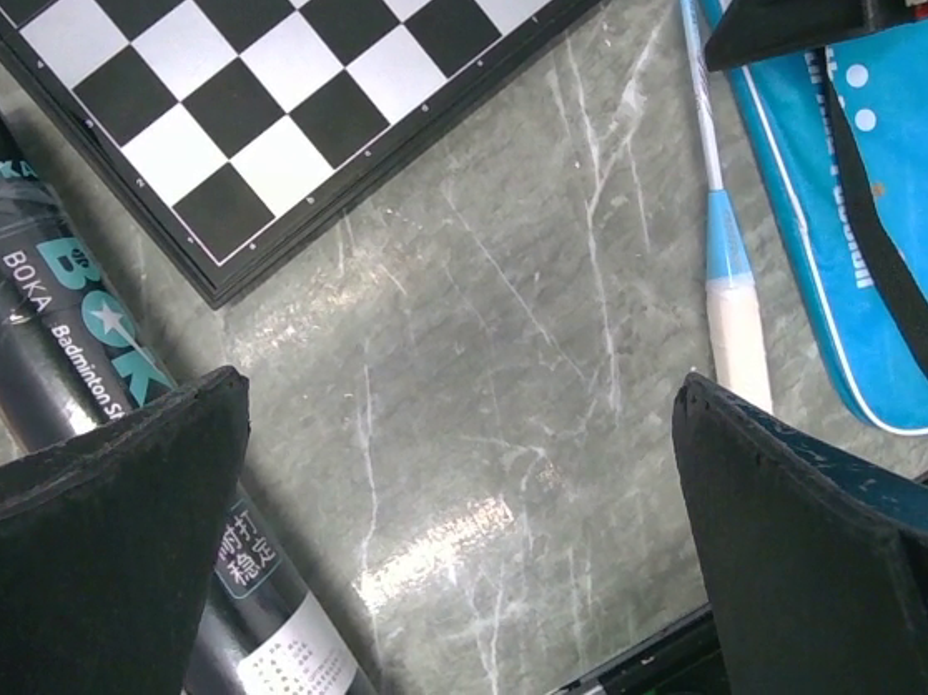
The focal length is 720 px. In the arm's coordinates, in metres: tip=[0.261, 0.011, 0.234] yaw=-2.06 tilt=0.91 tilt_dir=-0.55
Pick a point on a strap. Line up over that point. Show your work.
Strap: at (920, 328)
Where the gripper would land: (443, 344)
Error right in the image ≈ 0.256 m
Error up in the image ≈ 0.012 m
Image right, in the arm's axes = (cos(yaw), sin(yaw)) = (cos(-2.06), sin(-2.06)) = (-0.470, -0.883)
Image up, in the arm's axes = (-sin(yaw), cos(yaw)) = (0.883, -0.470)
Move = error right * image right + error up * image up = 0.256 * (-0.470, -0.883) + 0.012 * (0.883, -0.470) = (-0.110, -0.232) m
New position = tip + move = (0.261, 0.011) + (-0.110, -0.232) = (0.151, -0.221) m
Length of the move = sqrt((-0.110)^2 + (-0.232)^2) = 0.257 m
Already lined up (within 0.02 m)? 0.257 >= 0.02, so no
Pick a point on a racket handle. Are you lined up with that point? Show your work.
Racket handle: at (734, 316)
Where the gripper would land: (443, 344)
Error right in the image ≈ 0.145 m
Error up in the image ≈ 0.017 m
Image right, in the arm's axes = (cos(yaw), sin(yaw)) = (cos(-2.06), sin(-2.06)) = (-0.470, -0.883)
Image up, in the arm's axes = (-sin(yaw), cos(yaw)) = (0.883, -0.470)
Move = error right * image right + error up * image up = 0.145 * (-0.470, -0.883) + 0.017 * (0.883, -0.470) = (-0.053, -0.136) m
New position = tip + move = (0.261, 0.011) + (-0.053, -0.136) = (0.208, -0.125) m
Length of the move = sqrt((-0.053)^2 + (-0.136)^2) = 0.146 m
Lined up (within 0.02 m)? 0.146 >= 0.02, so no
